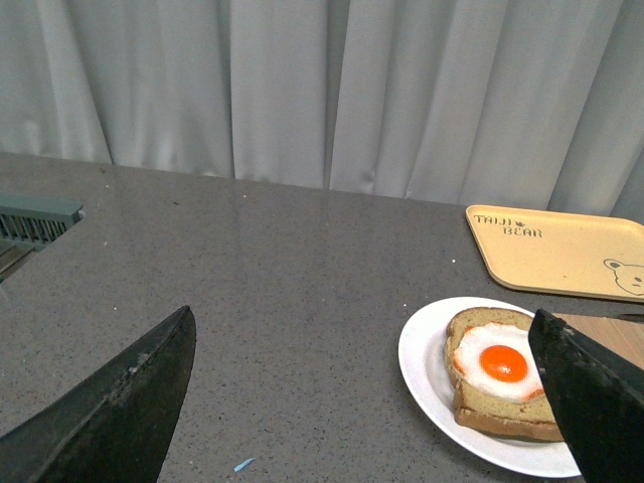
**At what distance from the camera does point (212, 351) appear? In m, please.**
0.419

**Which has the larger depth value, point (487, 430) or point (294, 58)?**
point (294, 58)

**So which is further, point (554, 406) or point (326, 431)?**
point (326, 431)

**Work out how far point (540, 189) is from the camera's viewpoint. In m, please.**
0.698

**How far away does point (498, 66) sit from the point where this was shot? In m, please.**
0.603

